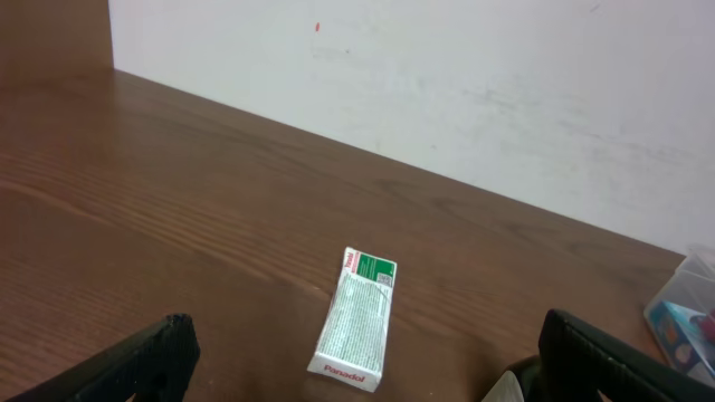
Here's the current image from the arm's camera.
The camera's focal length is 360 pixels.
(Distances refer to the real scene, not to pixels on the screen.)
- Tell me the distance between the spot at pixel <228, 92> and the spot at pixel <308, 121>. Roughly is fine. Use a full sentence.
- From the spot at pixel <228, 92> to the spot at pixel <308, 121> it is 15 cm.
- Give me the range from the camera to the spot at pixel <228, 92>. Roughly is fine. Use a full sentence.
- The spot at pixel <228, 92> has a depth from the camera of 62 cm.
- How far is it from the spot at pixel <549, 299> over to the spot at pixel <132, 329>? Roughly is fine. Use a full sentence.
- The vector from the spot at pixel <549, 299> to the spot at pixel <132, 329> has a length of 41 cm.
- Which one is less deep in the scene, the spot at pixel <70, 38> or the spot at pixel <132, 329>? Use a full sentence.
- Checking the spot at pixel <70, 38> against the spot at pixel <132, 329>, the one with less depth is the spot at pixel <132, 329>.
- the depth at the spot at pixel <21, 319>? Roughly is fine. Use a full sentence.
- The depth of the spot at pixel <21, 319> is 24 cm.
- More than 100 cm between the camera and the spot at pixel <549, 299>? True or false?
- false
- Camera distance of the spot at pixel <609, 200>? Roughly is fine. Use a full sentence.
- The estimated depth of the spot at pixel <609, 200> from the camera is 58 cm.
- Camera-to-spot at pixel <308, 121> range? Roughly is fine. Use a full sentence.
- Along the camera's viewing axis, the spot at pixel <308, 121> is 62 cm out.
